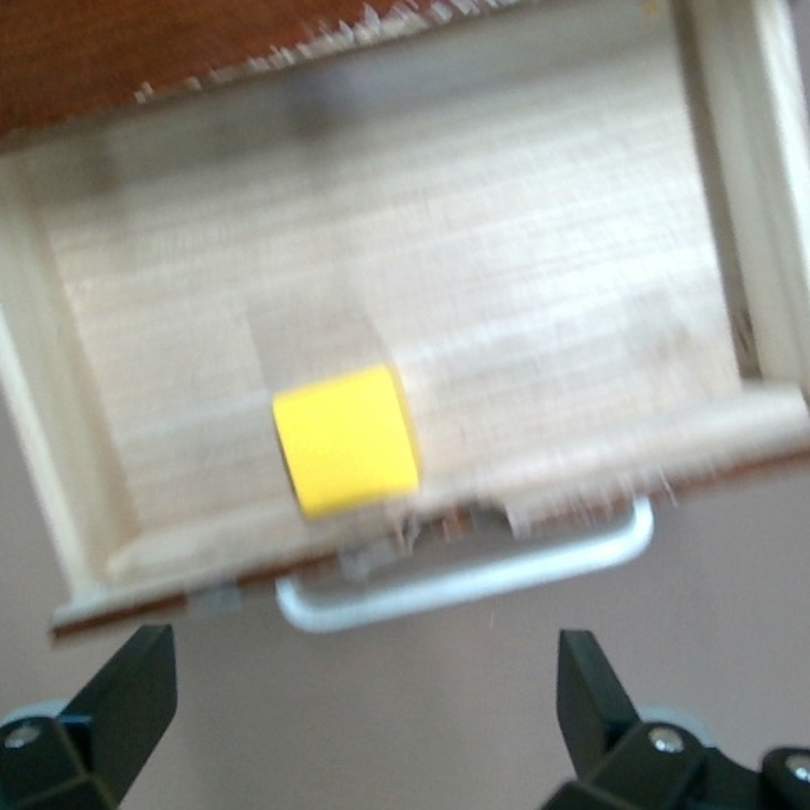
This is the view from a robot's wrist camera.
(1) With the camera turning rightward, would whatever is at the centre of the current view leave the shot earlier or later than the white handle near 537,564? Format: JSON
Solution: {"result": "earlier"}
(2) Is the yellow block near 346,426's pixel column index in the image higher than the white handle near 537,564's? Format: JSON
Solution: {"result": "no"}
